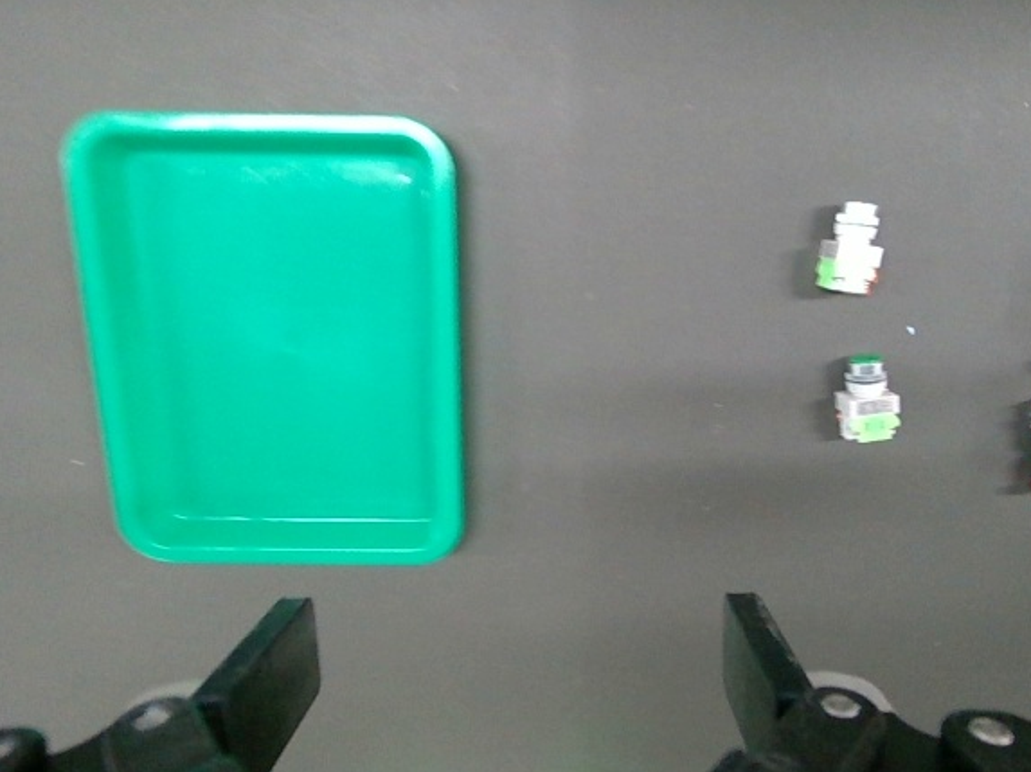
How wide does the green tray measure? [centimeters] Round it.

27

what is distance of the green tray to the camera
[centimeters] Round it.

52

